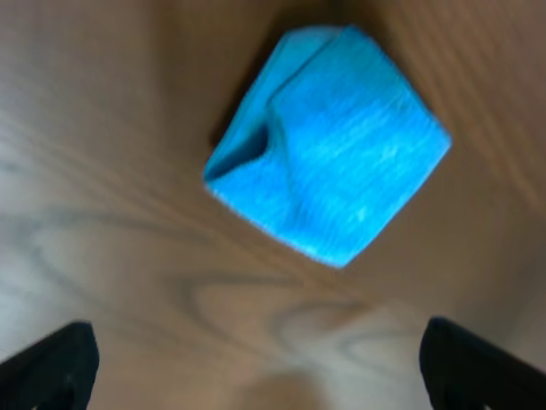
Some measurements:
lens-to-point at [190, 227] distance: 25.4 cm.
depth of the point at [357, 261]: 33.6 cm.
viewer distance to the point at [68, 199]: 21.4 cm.
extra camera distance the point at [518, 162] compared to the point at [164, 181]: 14.7 cm.
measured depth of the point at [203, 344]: 29.7 cm.
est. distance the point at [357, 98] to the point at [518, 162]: 25.6 cm.
